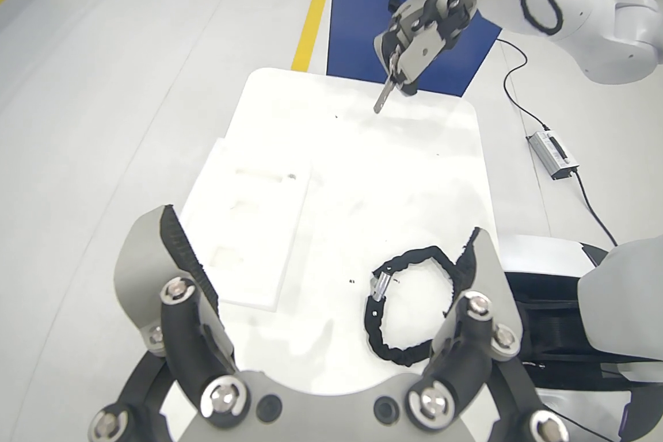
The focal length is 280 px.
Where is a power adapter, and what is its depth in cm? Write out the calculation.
Position in the image: (545, 144)
Opposite edges: (538, 131), (568, 176)
Size in pixels = √((568 - 538)² + (176 - 131)²) = 54 px
Real size ≈ 28.6 cm
Distance = focal length · real size / size in pixels = 280 · 28.6 / 54 = 148.3 cm
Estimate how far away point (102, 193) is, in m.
1.18
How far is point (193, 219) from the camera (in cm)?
47.5
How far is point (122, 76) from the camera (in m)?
1.50
